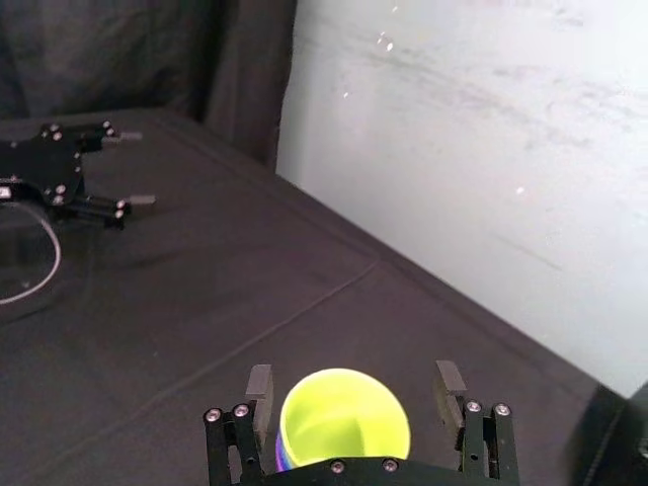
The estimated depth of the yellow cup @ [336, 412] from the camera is 25 centimeters.
